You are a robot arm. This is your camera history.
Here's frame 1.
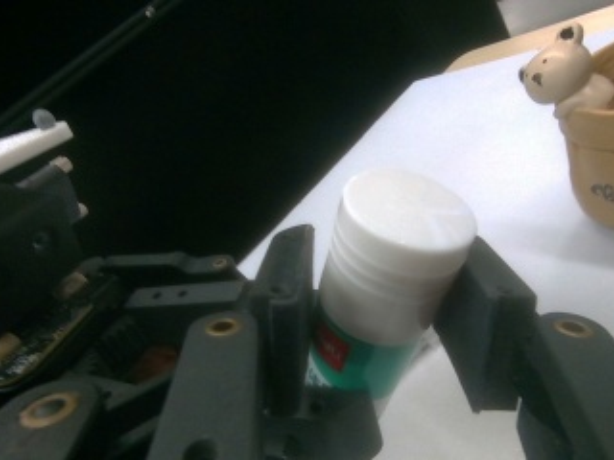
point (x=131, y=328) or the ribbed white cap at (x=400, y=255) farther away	point (x=131, y=328)
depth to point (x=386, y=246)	7.2 cm
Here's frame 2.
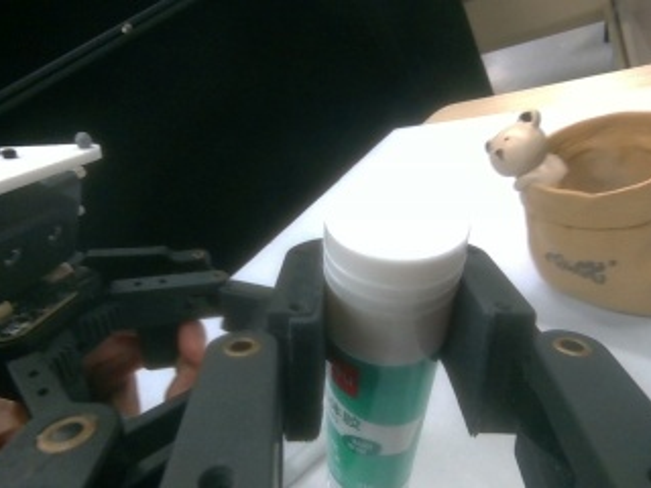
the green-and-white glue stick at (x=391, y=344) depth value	8.0 cm
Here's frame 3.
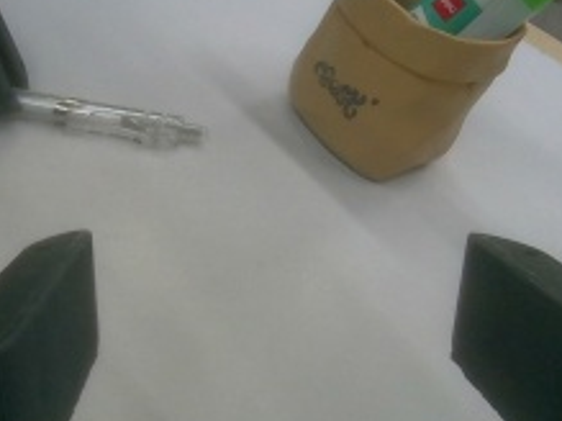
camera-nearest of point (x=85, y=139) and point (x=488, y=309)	point (x=488, y=309)
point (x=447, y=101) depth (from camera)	23.8 cm
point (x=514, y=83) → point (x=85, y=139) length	28.0 cm
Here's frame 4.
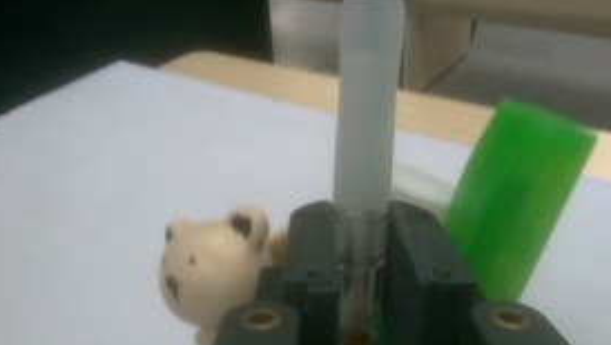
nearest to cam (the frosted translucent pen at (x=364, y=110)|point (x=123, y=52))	the frosted translucent pen at (x=364, y=110)
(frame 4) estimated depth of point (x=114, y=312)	22.4 cm
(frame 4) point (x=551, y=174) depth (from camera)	9.6 cm
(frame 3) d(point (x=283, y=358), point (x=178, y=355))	3.6 cm
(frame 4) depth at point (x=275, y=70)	49.7 cm
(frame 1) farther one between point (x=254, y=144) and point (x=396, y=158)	point (x=254, y=144)
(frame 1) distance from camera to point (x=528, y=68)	17.7 cm
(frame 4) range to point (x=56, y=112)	40.6 cm
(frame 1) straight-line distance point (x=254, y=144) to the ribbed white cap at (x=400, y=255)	106.0 cm
